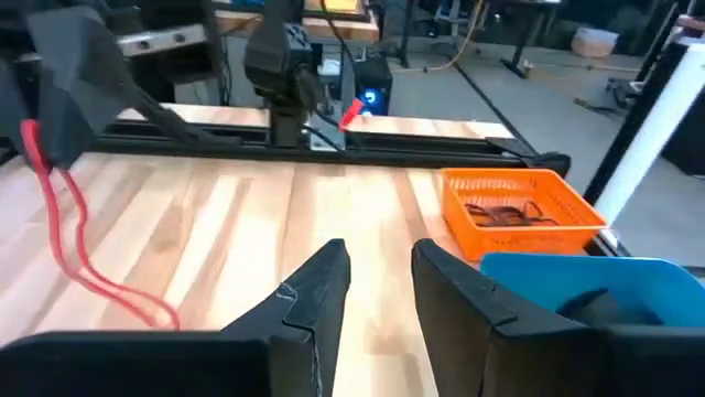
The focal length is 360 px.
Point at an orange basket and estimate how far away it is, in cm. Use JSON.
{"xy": [488, 188], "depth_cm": 44.1}
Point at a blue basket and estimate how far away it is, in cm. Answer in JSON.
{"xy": [549, 279], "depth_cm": 31.2}
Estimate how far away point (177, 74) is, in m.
0.210
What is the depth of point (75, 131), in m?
0.153
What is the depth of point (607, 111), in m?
3.243
